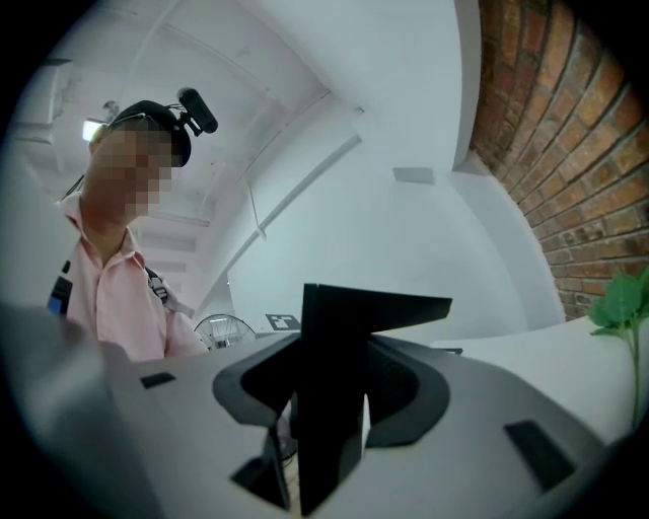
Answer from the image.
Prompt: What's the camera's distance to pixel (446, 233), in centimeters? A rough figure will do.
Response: 68cm.

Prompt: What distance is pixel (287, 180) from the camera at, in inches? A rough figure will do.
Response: 51in.

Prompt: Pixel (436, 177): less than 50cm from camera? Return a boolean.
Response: False

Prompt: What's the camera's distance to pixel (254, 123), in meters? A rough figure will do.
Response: 1.27m.

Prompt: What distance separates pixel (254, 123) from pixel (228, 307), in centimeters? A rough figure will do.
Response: 337cm.

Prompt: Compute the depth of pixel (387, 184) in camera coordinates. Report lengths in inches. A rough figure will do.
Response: 34in.

